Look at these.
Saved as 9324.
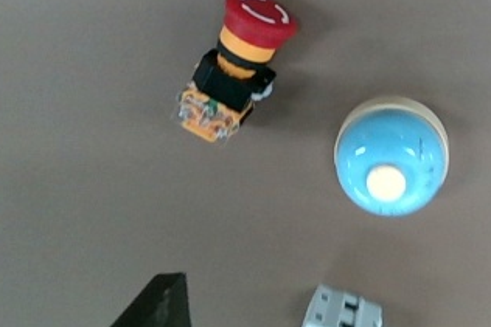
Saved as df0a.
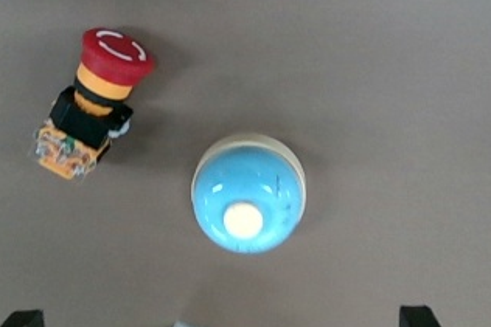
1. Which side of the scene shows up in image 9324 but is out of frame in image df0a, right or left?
left
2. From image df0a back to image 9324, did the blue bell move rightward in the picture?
yes
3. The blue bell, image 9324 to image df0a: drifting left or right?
left
